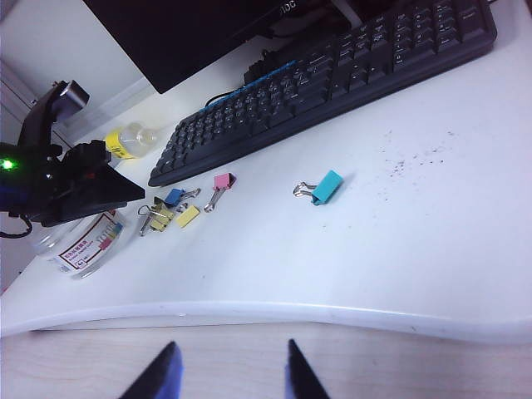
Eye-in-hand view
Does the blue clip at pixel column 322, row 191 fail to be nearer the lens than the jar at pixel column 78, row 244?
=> No.
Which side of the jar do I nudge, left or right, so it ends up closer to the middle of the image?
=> Left.
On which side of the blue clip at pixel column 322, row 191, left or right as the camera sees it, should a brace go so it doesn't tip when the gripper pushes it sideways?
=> Right.
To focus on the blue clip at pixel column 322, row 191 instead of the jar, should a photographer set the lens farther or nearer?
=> Nearer.
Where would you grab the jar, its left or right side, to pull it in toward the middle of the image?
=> Right.
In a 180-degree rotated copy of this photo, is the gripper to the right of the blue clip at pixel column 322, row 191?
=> Yes.
